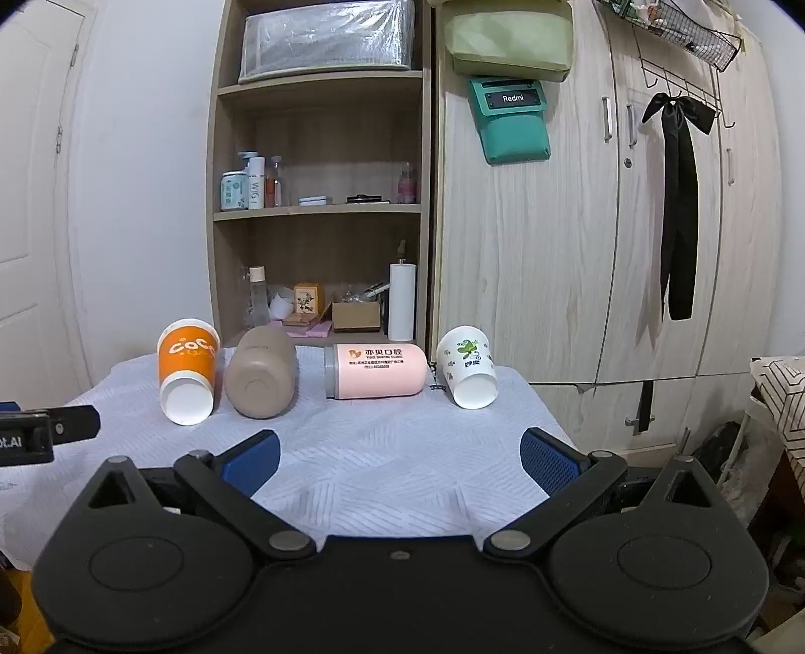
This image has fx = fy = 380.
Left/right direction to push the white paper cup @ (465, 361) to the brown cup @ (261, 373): left.
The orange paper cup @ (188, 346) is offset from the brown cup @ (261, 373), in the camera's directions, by 0.103 meters left, 0.027 meters up and 0.029 meters forward.
